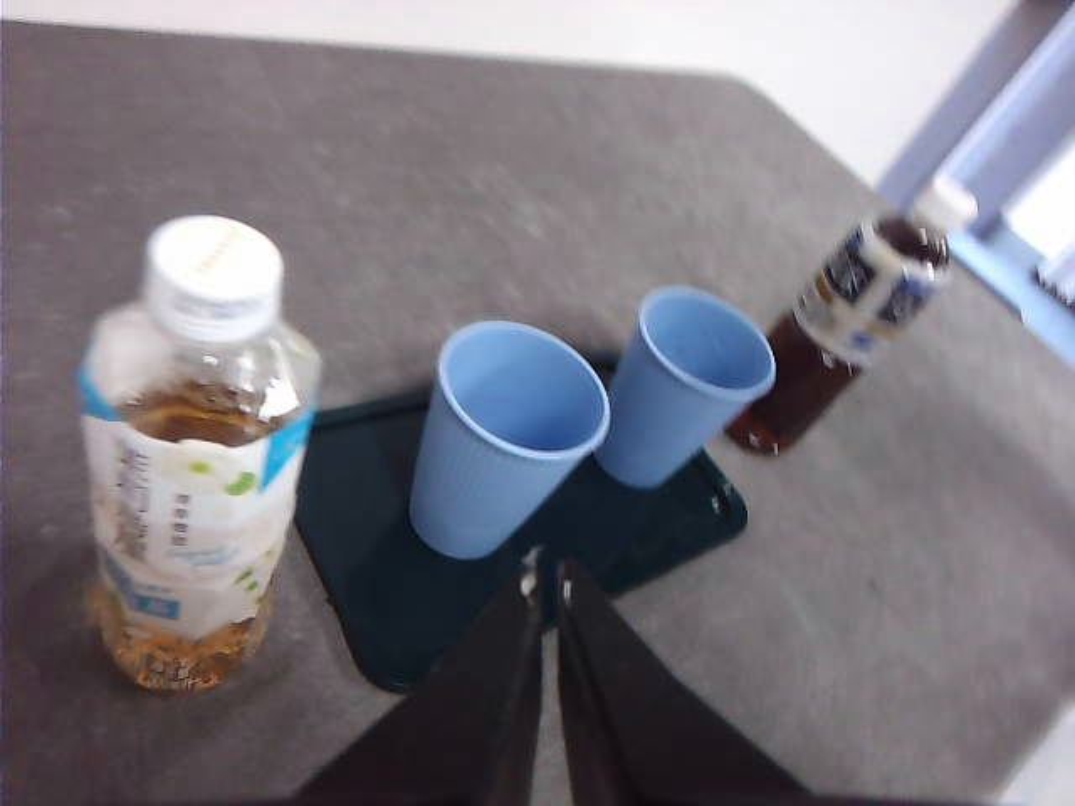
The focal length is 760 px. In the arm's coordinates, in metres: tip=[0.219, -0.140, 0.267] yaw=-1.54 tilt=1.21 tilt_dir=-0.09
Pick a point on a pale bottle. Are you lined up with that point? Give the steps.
Pale bottle: pixel (192, 454)
Where the gripper would land if lowered straight down: below the image
Error right in the image ~ -0.079 m
Error up in the image ~ 0.072 m
Image right, in the arm's axes = (cos(yaw), sin(yaw)) = (cos(-1.54), sin(-1.54)) = (0.031, -1.000)
Image up, in the arm's axes = (-sin(yaw), cos(yaw)) = (1.000, 0.031)
Move = error right * image right + error up * image up = -0.079 * (0.031, -1.000) + 0.072 * (1.000, 0.031) = (0.070, 0.081) m
New position = tip + move = (0.219, -0.140) + (0.070, 0.081) = (0.289, -0.059) m
Distance to move = sqrt(0.070**2 + 0.081**2) = 0.107 m
Lined up (within 0.02 m)? 0.107 >= 0.02, so no
